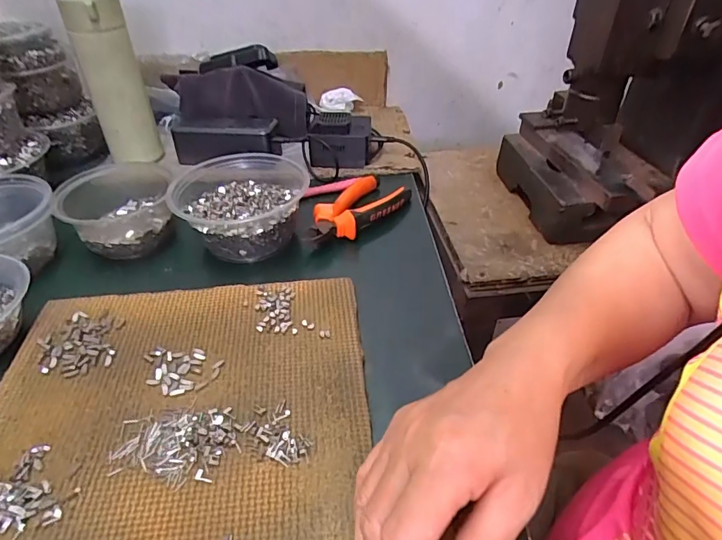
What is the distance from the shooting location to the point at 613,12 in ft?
1.371

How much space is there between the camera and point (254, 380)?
1.134 feet

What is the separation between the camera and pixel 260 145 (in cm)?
58.6

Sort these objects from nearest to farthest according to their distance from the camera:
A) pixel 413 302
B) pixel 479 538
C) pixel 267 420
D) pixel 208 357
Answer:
pixel 479 538
pixel 267 420
pixel 208 357
pixel 413 302

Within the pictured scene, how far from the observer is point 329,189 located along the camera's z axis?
22.06 inches

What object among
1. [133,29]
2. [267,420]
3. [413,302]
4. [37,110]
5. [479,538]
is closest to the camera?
[479,538]

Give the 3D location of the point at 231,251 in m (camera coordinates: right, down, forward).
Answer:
(-0.125, -0.018, 0.454)

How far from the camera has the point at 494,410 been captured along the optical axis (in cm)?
22.4

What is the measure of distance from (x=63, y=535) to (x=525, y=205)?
0.521 m

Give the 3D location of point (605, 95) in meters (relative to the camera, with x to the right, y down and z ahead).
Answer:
(0.238, -0.170, 0.458)

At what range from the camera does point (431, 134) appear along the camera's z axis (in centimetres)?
81.4

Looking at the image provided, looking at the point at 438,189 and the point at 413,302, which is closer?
the point at 413,302

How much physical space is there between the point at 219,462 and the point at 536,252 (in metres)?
0.373

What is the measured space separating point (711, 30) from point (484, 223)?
25.8 centimetres

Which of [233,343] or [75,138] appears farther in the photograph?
[75,138]

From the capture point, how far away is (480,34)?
0.691m

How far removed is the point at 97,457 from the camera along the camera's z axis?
300 millimetres

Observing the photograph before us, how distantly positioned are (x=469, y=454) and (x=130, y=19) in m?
0.836

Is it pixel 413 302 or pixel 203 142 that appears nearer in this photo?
pixel 413 302

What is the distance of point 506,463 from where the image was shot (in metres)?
0.214

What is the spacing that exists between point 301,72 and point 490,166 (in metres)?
0.336

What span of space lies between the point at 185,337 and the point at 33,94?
0.412m

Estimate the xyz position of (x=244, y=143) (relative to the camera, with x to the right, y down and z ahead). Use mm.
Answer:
(-144, -157, 585)
